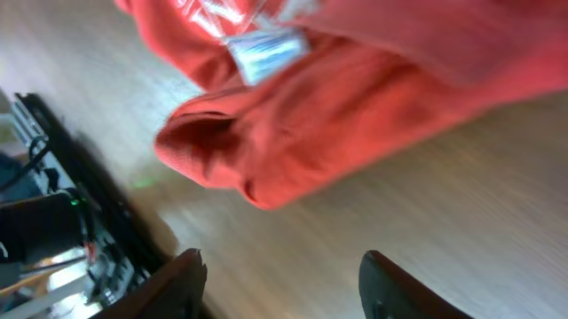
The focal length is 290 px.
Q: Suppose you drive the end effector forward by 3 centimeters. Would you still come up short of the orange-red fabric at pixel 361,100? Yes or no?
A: yes
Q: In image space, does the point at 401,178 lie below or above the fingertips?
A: above
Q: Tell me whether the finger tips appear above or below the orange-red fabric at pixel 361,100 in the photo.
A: below
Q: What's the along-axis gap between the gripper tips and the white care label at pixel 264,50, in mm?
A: 104 millimeters
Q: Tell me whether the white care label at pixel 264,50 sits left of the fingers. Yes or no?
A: yes
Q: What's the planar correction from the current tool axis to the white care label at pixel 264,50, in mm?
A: left: 10 millimeters, then up: 59 millimeters
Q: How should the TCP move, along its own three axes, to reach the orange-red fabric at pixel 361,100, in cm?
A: right: 4.0 centimeters, then up: 3.7 centimeters, then forward: 7.4 centimeters
